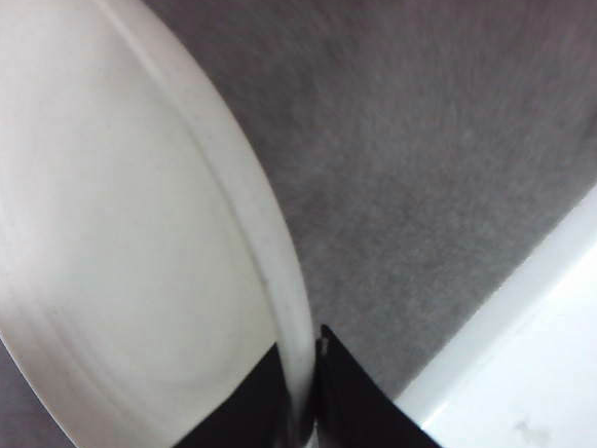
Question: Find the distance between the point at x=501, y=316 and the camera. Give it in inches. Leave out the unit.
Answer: 8

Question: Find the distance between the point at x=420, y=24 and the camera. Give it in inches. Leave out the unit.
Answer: 8

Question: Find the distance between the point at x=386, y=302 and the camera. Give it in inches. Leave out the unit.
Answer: 9

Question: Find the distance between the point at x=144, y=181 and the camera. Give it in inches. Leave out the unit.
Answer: 5

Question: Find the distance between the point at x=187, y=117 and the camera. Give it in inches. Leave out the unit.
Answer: 3

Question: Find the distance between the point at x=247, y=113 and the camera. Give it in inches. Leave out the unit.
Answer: 9

